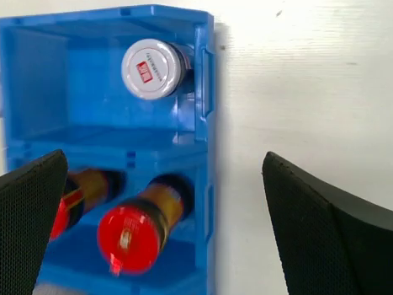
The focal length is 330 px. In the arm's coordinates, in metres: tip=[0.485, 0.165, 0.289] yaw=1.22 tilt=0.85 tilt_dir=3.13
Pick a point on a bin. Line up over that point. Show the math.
Bin: at (35, 76)
Where the gripper would land: (251, 116)
Error right in the image: about -0.266 m
Error up in the image: about 0.048 m
Image right, in the arm's axes = (cos(yaw), sin(yaw)) = (cos(1.22), sin(1.22)) = (0.344, 0.939)
Image up, in the arm's axes = (-sin(yaw), cos(yaw)) = (-0.939, 0.344)
Move = error right * image right + error up * image up = -0.266 * (0.344, 0.939) + 0.048 * (-0.939, 0.344) = (-0.137, -0.233) m
Goal = tip + move = (0.485, 0.165) + (-0.137, -0.233) = (0.348, -0.068) m
Length of the move = sqrt((-0.137)^2 + (-0.233)^2) = 0.270 m
Lined up before the move (within 0.02 m)? 0.270 >= 0.02, so no
